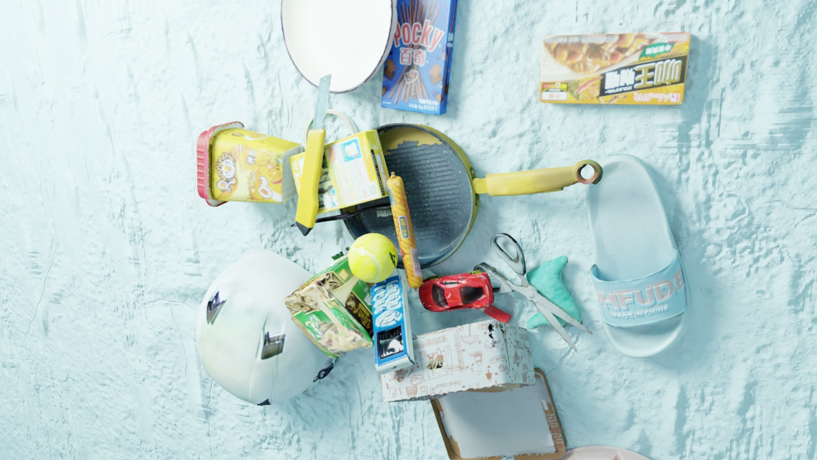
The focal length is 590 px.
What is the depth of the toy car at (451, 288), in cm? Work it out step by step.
Opposite edges: (419, 298), (492, 287)
True size parallel to the image plane ≈ 9.9 cm
Size in the image = √((492 - 419)² + (298 - 287)²) = 74 px
Distance from the camera = focal length × true size / size in the image = 590 × 9.9 / 74 = 78.9 cm
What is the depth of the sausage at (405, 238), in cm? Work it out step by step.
Opposite edges: (392, 173), (417, 289)
True size parallel to the image plane ≈ 15.2 cm
Size in the image = √((417 - 392)² + (289 - 173)²) = 119 px
Distance from the camera = focal length × true size / size in the image = 590 × 15.2 / 119 = 75.4 cm
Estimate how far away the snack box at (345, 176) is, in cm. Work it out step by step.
Opposite edges: (295, 184), (385, 161)
True size parallel to the image plane ≈ 12.4 cm
Size in the image = √((385 - 295)² + (184 - 161)²) = 93 px
Distance from the camera = focal length × true size / size in the image = 590 × 12.4 / 93 = 78.7 cm
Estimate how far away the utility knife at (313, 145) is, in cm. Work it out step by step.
Opposite edges: (320, 78), (305, 235)
True size parallel to the image plane ≈ 20.4 cm
Size in the image = √((320 - 305)² + (235 - 78)²) = 158 px
Distance from the camera = focal length × true size / size in the image = 590 × 20.4 / 158 = 76.2 cm
